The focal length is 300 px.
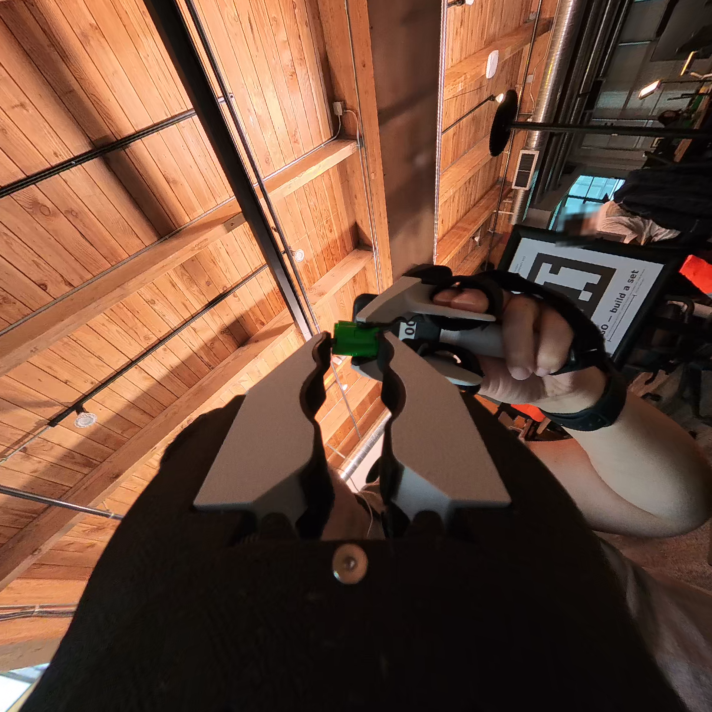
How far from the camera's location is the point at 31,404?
203.8 centimetres

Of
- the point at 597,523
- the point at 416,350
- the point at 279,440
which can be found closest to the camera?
the point at 279,440

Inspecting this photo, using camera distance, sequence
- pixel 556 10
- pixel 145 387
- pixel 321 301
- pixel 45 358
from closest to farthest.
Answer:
pixel 45 358, pixel 145 387, pixel 321 301, pixel 556 10

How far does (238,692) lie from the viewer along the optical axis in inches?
1.50

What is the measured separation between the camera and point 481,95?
4.715m

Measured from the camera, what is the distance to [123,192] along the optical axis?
6.398ft

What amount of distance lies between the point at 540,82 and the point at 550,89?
0.214 m

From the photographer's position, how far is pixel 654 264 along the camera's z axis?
582 millimetres

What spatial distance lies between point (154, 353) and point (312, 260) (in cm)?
188.3

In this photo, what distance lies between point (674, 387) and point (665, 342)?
64.4 centimetres

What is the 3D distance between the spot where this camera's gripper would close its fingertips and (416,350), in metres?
0.069

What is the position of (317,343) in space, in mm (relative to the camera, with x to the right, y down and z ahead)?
(-15, -5, 119)

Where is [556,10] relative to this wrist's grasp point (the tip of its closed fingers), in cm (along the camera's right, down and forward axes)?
(283.4, -486.0, 406.1)

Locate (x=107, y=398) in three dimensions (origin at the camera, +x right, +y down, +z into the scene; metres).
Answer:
(-2.003, 0.339, 2.406)

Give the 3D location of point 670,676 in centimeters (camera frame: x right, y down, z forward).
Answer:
(23.5, 24.0, 22.3)

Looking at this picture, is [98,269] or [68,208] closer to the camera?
[68,208]

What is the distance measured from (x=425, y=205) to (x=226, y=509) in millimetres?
3472

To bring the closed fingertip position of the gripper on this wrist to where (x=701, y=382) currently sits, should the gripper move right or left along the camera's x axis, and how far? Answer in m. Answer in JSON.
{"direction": "right", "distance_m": 2.113}

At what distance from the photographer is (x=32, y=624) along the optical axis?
8.201 feet

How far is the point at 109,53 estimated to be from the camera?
166.4cm

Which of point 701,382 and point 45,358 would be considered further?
point 45,358

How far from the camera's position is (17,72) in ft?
4.802

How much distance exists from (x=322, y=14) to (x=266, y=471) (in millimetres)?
3651

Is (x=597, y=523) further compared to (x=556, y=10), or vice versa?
(x=556, y=10)

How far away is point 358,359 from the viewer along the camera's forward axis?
0.140m

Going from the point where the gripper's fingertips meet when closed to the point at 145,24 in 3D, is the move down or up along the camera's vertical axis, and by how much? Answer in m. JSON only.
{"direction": "up", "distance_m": 1.896}

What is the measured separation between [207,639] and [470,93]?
622.8 cm
